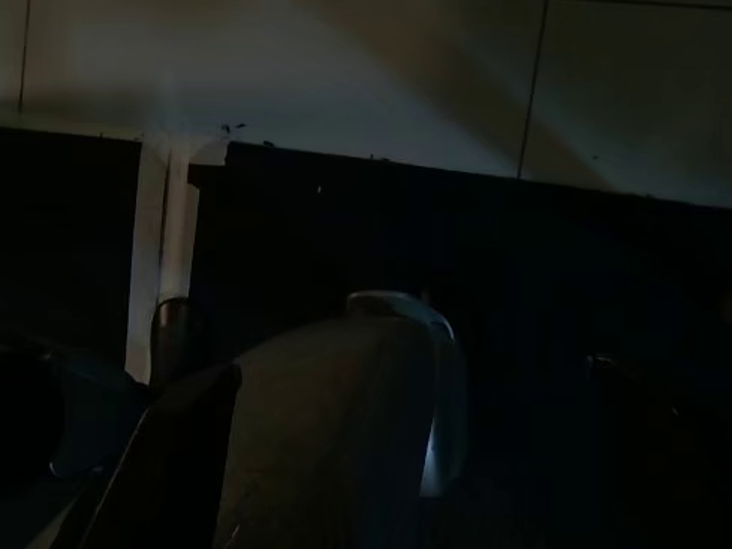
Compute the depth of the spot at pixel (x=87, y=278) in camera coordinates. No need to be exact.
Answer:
Roughly 69cm
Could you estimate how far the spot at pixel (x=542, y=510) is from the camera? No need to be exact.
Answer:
Roughly 60cm
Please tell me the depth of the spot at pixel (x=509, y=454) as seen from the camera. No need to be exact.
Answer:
Roughly 61cm
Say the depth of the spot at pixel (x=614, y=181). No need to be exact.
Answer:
Roughly 58cm
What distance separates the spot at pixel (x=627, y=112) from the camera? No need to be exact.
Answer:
Roughly 58cm
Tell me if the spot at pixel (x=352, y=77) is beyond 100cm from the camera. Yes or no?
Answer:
No
